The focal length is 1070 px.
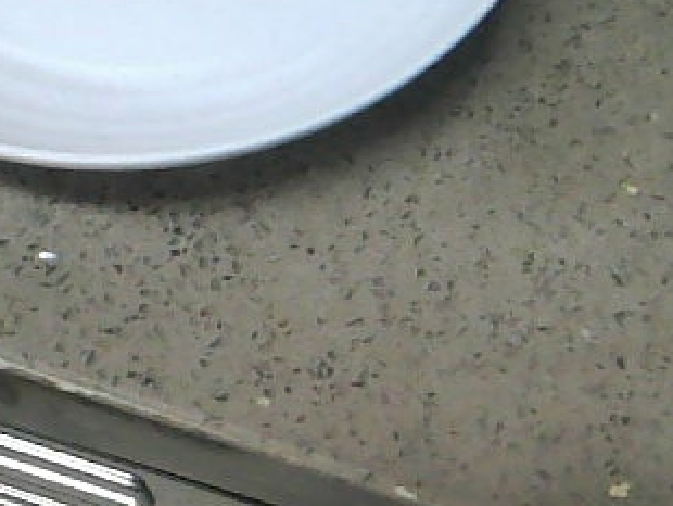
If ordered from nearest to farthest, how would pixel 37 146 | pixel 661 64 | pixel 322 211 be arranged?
pixel 37 146 → pixel 322 211 → pixel 661 64

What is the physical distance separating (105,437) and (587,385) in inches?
4.55

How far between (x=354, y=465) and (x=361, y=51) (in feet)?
0.33

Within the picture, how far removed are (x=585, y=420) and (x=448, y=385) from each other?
31mm

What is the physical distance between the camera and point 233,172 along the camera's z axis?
0.854ft

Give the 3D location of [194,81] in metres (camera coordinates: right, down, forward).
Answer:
(-0.036, -0.043, 0.266)

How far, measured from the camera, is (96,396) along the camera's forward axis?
23.7cm

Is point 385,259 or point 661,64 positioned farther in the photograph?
point 661,64

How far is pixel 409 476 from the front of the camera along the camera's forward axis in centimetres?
23.7

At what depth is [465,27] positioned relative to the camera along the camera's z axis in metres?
0.24

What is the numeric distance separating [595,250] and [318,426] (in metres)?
0.08

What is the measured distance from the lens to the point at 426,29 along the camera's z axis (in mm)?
259

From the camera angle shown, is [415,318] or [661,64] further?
[661,64]

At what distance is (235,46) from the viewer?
0.27 m

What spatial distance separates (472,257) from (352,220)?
0.097ft

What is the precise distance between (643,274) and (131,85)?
133 mm

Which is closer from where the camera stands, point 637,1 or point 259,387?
point 259,387

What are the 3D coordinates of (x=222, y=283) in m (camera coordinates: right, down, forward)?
(-0.026, 0.007, 0.250)

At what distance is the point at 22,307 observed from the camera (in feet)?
0.80

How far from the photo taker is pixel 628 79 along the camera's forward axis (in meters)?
0.28

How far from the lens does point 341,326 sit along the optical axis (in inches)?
9.76

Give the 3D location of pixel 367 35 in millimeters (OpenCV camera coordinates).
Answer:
(8, -55, 268)

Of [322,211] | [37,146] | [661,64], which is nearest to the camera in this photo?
[37,146]
